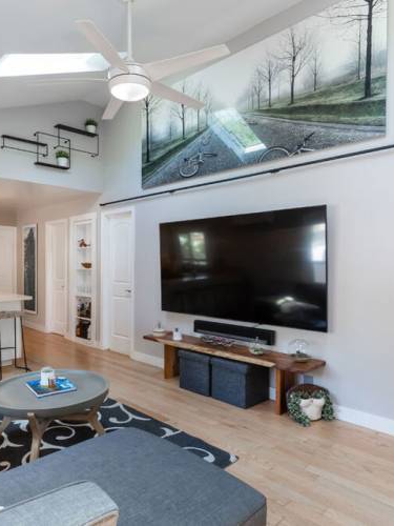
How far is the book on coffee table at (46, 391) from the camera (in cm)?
274.8
